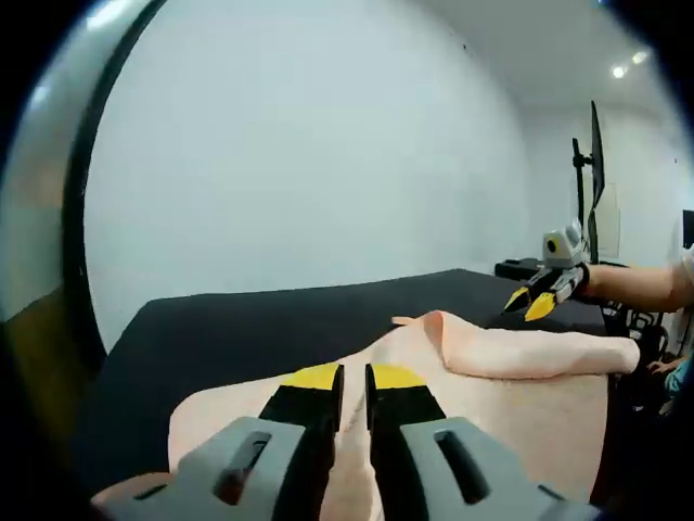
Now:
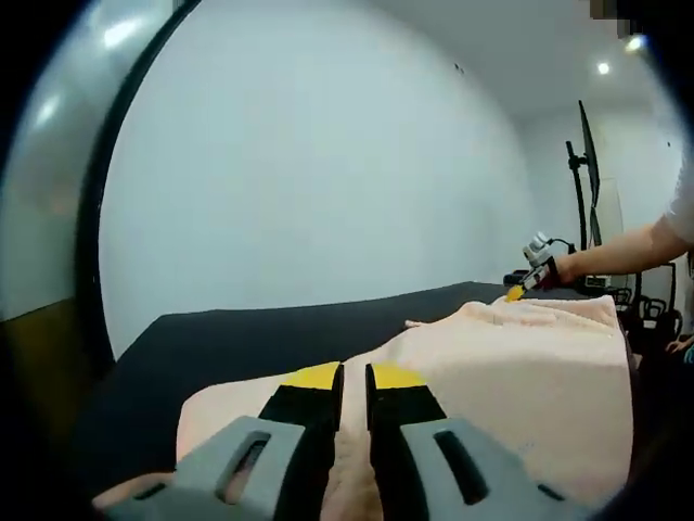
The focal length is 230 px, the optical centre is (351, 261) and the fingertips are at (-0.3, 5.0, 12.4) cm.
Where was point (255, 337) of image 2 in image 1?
[242, 329]
